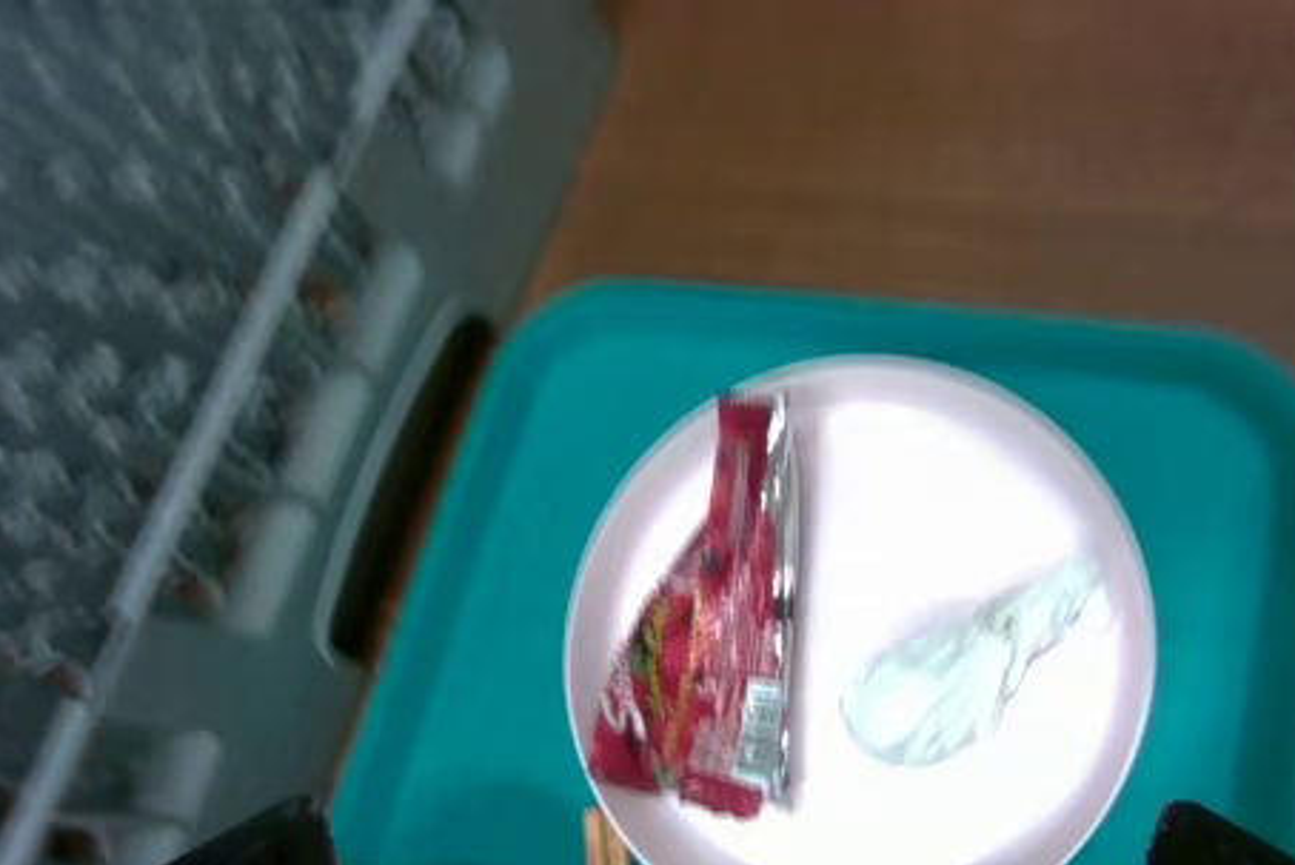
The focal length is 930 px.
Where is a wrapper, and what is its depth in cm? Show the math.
Pixel: (691, 729)
Opposite edges: (683, 798), (756, 399)
Size in the image = √((756 - 683)² + (798 - 399)²) = 406 px
Actual size ≈ 13.2 cm
Depth = focal length · actual size / size in the image = 930 · 13.2 / 406 = 30.2 cm
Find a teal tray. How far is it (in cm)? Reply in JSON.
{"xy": [1190, 418], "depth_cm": 29.9}
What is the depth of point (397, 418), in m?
0.363
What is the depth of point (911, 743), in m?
0.290
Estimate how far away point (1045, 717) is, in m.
0.280
